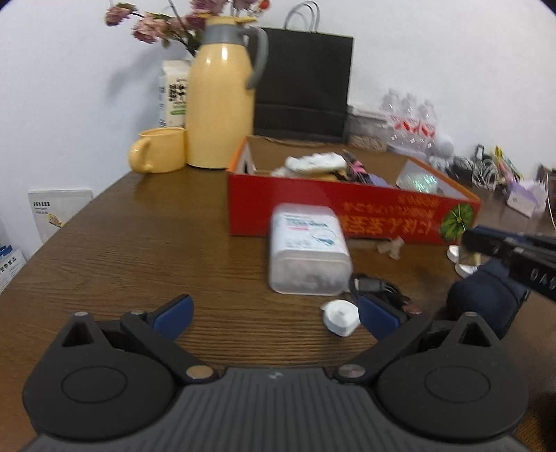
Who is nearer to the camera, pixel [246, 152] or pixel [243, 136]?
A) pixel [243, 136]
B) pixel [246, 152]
B) pixel [246, 152]
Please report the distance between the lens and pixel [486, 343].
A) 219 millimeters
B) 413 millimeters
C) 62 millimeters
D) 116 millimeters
C) 62 millimeters
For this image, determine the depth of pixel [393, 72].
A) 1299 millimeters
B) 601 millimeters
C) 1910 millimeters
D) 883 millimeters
B) 601 millimeters
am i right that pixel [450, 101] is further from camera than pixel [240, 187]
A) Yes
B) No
A) Yes
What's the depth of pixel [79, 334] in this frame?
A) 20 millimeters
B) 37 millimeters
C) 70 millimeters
C) 70 millimeters
